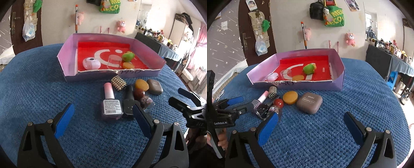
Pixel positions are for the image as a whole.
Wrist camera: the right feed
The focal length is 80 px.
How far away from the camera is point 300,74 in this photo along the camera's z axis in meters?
0.292

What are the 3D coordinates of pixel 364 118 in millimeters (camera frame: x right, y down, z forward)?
(114, 60, 132)

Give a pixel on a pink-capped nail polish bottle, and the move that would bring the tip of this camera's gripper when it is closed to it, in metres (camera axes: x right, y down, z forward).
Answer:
[261,98], offset (-0.137, -0.011, 0.059)

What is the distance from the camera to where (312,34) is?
1.105 metres

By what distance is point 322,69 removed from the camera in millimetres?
300

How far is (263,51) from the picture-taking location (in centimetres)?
89.9

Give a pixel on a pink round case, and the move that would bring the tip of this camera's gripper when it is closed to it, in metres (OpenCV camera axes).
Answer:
(272, 76), offset (-0.136, -0.081, 0.126)

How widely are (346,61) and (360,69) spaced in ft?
0.320

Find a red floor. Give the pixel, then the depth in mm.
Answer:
(321, 64), 332 mm

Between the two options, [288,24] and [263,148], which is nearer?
[263,148]

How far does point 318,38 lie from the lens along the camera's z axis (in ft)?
3.739

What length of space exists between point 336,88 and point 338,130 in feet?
0.347

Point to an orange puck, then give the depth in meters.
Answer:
(290,97), 0.180 meters

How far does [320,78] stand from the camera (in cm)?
25.2

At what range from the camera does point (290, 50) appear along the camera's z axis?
4.426 ft

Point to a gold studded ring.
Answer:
(273,92)

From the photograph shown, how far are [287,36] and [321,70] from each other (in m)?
1.342

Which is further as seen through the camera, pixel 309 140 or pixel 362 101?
pixel 362 101

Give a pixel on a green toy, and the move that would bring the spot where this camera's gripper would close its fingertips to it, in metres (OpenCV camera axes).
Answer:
(309,69), offset (-0.006, -0.105, 0.133)

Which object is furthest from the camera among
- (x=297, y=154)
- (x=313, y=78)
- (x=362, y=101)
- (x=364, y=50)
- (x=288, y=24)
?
(x=364, y=50)

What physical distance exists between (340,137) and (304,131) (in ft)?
0.219

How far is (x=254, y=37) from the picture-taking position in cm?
73.4

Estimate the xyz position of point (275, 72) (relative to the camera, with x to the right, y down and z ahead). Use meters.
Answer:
(-0.164, -0.083, 0.337)
